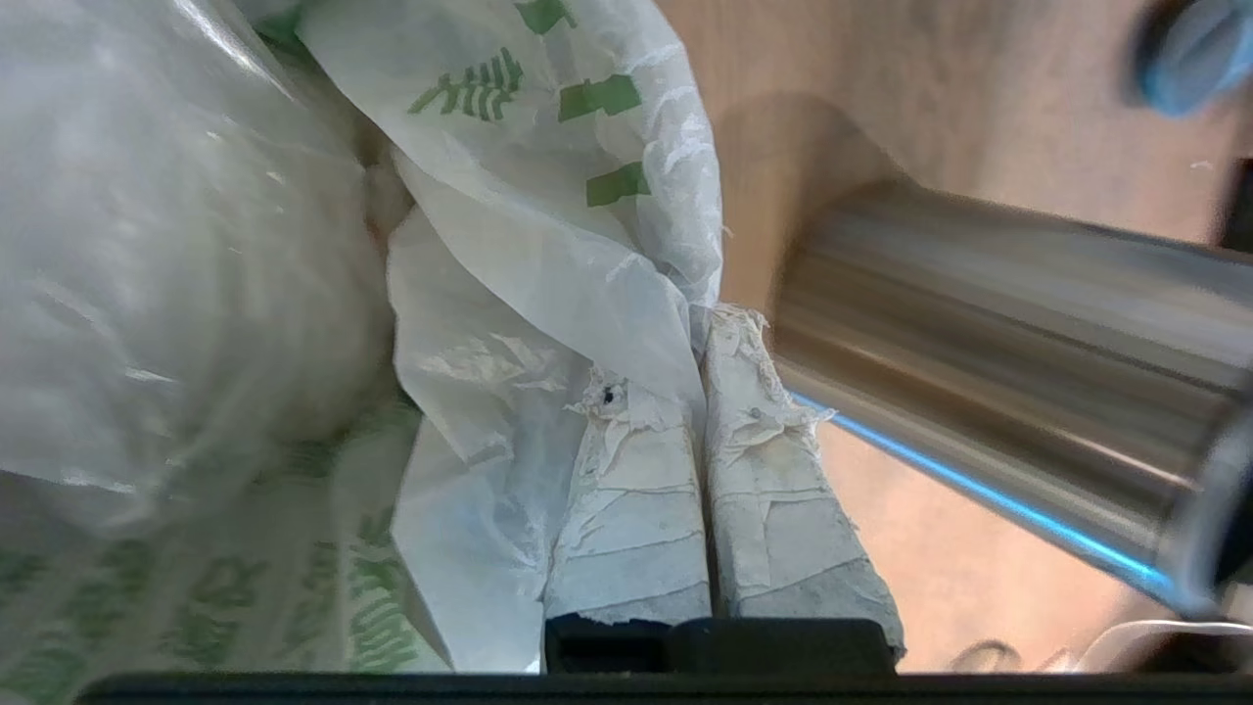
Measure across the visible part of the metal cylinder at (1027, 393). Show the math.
True span ≈ 19.7 cm
Edges: (972, 496), (1116, 232)
Span in pixels = √((1116 − 972)² + (496 − 232)²) = 301 px
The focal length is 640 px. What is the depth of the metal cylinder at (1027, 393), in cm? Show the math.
Distance from the camera = focal length × true span / span in pixels = 640 × 19.7 / 301 = 41.9 cm
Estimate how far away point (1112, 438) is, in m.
0.36
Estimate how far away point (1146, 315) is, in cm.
36.1
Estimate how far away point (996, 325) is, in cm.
42.3
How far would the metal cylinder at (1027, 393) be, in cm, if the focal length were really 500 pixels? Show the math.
Distance from the camera = focal length × true span / span in pixels = 500 × 19.7 / 301 = 32.7 cm
